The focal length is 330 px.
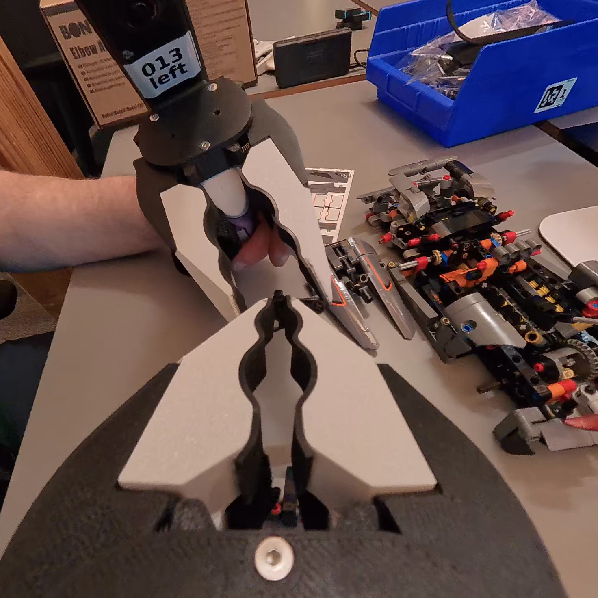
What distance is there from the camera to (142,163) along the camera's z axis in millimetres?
204

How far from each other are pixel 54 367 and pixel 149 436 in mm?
263

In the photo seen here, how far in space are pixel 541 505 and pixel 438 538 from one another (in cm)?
18.9

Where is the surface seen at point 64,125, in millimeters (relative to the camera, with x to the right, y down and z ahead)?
(-583, -421, 821)

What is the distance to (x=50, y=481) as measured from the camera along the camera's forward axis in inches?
2.25

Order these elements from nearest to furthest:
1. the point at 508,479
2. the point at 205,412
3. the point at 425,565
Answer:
the point at 425,565, the point at 205,412, the point at 508,479

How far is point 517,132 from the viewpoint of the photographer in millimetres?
462

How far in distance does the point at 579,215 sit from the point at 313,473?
395 mm

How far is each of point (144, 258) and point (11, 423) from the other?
7.96 inches

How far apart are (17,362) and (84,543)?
39.8cm

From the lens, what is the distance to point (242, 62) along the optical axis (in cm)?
59.6

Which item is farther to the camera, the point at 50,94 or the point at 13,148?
the point at 50,94

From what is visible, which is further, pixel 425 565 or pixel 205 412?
pixel 205 412

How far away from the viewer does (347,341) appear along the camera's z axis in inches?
4.12

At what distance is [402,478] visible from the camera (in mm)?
63

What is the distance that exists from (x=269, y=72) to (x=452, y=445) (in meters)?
0.756

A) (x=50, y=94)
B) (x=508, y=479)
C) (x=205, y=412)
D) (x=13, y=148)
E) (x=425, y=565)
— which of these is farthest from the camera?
(x=50, y=94)

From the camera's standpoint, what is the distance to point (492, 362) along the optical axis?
23.4 cm

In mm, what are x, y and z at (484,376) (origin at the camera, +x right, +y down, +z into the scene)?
(131, 58, 239)

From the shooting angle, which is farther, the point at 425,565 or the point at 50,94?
the point at 50,94

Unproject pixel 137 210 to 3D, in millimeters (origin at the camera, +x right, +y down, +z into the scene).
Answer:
(-151, -80, 305)

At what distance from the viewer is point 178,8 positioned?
6.54 inches

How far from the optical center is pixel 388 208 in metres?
0.346
